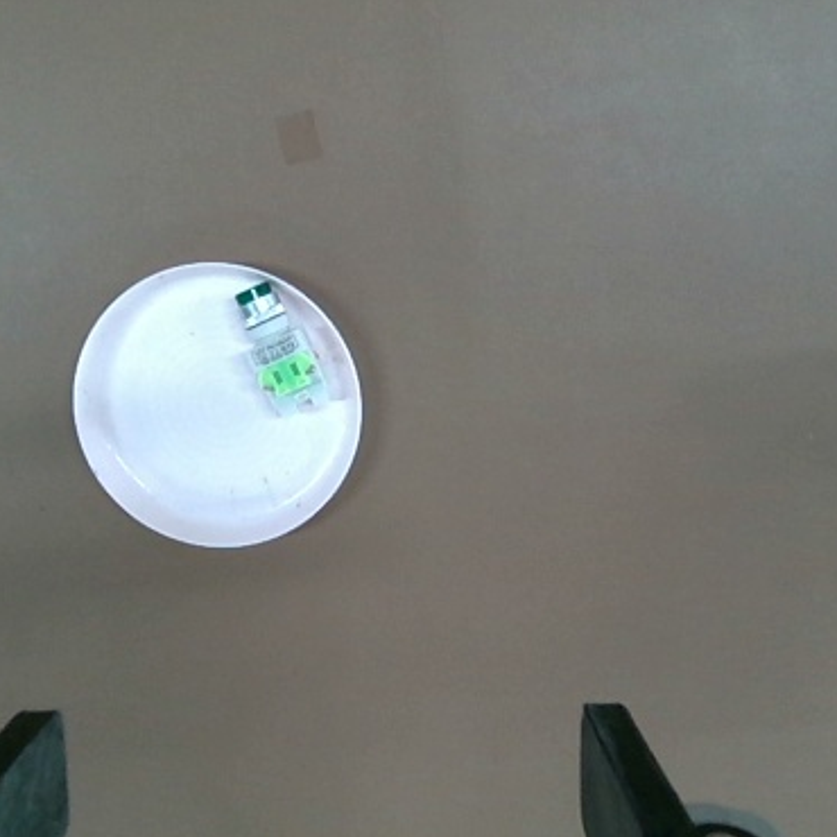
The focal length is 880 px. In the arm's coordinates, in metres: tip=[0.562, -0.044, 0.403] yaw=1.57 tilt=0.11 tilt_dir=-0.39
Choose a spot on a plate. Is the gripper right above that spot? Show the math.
Plate: at (188, 446)
Where the gripper would land: (395, 370)
Error right in the image ≈ -0.137 m
Error up in the image ≈ -0.049 m
Image right, in the arm's axes = (cos(yaw), sin(yaw)) = (cos(1.57), sin(1.57)) = (0.001, 1.000)
Image up, in the arm's axes = (-sin(yaw), cos(yaw)) = (-1.000, 0.001)
Move = error right × image right + error up × image up = -0.137 × (0.001, 1.000) + (-0.049) × (-1.000, 0.001) = (0.049, -0.137) m
Target = tip + move = (0.562, -0.044) + (0.049, -0.137) = (0.611, -0.181) m
Length of the move = √(0.049² + (-0.137)²) = 0.145 m
Lined up (within 0.02 m)? 0.145 ≥ 0.02, so no
